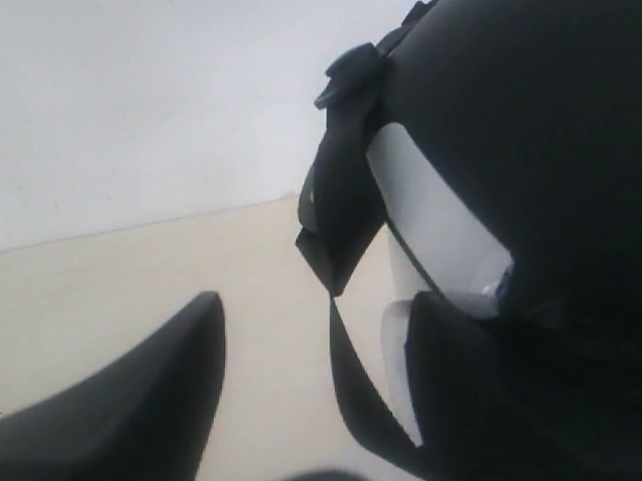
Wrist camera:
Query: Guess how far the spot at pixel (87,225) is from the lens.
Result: Approximately 55.9 centimetres
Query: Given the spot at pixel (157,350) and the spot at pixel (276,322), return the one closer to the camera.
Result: The spot at pixel (157,350)
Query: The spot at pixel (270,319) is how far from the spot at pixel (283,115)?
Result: Approximately 23.5 centimetres
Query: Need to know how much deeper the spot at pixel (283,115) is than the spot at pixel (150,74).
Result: Approximately 9.0 centimetres
